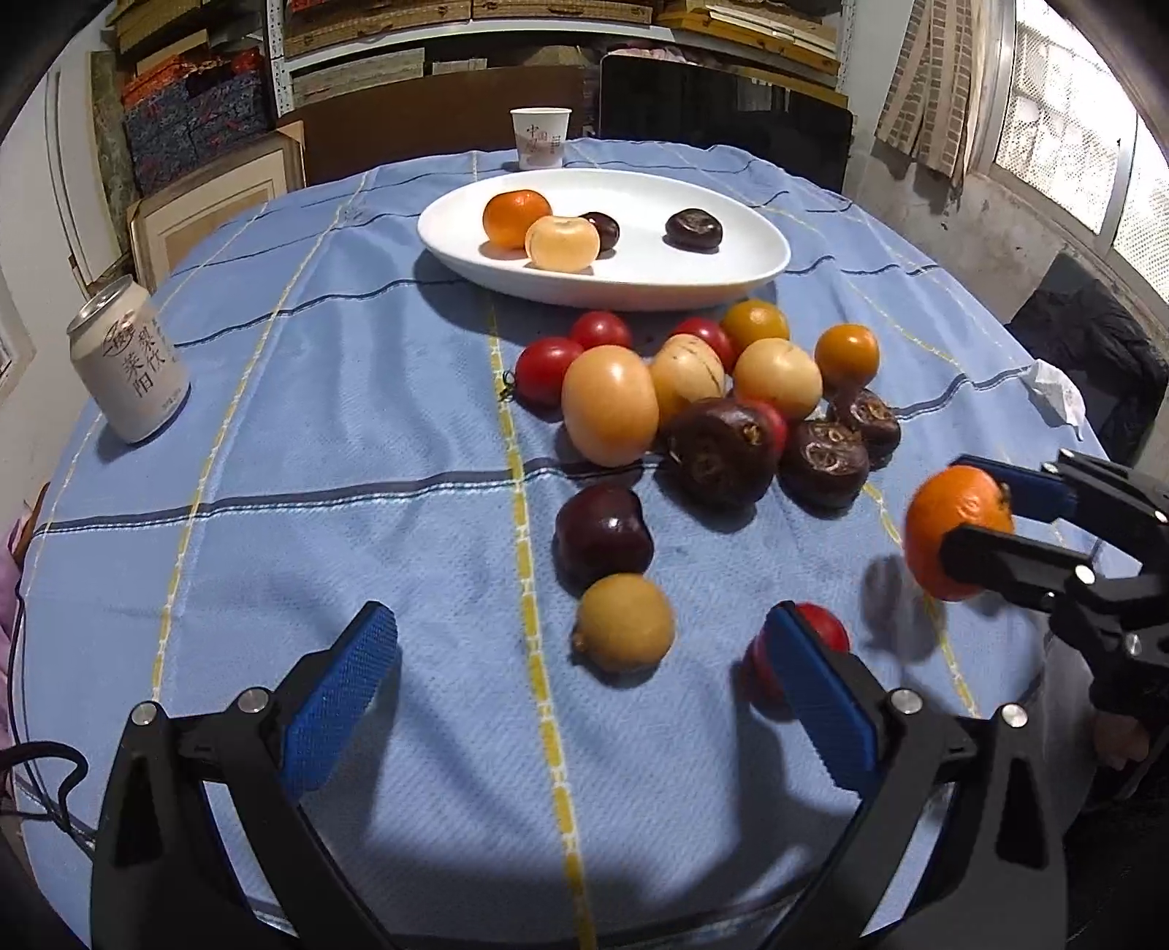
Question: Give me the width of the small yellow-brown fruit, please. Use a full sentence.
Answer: The width across the small yellow-brown fruit works out to 2.9 centimeters.

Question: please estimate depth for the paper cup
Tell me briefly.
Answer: The paper cup is at a depth of 41.4 centimeters.

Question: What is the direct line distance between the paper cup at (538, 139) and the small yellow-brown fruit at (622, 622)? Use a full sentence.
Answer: Going straight from the paper cup to the small yellow-brown fruit covers 53.4 centimeters.

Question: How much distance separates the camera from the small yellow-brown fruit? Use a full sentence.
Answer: From where the picture was taken, the small yellow-brown fruit is about 11.6 centimeters away.

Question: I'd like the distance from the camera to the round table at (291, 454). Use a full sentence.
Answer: From the lens, the round table is about 17.4 centimeters away.

